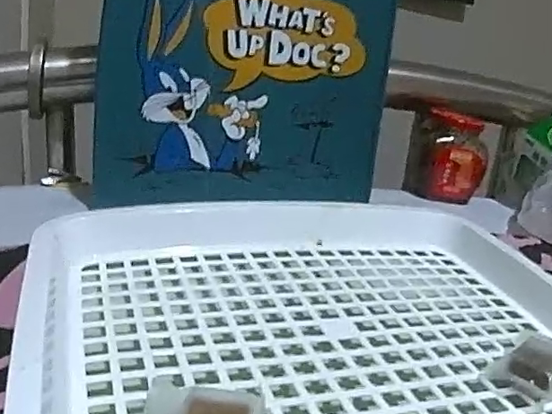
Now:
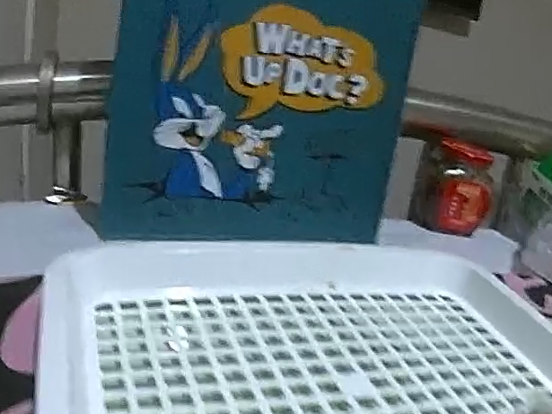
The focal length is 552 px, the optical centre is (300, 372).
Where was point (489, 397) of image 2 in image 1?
[479, 339]
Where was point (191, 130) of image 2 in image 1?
[178, 104]
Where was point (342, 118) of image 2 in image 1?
[326, 86]
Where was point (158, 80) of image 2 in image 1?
[143, 57]
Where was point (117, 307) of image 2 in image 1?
[103, 267]
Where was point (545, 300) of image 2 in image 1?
[541, 258]
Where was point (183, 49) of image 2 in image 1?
[166, 26]
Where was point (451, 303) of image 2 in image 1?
[442, 257]
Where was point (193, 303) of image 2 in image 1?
[179, 260]
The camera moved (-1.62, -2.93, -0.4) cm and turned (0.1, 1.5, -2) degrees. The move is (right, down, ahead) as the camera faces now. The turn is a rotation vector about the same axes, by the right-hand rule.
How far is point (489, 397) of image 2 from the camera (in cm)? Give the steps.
Match in image 1: (479, 339)
Lens distortion: too large to triangulate
Depth by eye ≈ 31.1 cm
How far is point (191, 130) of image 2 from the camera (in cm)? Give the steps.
Match in image 1: (178, 104)
Lens distortion: too large to triangulate
Depth by eye ≈ 42.3 cm
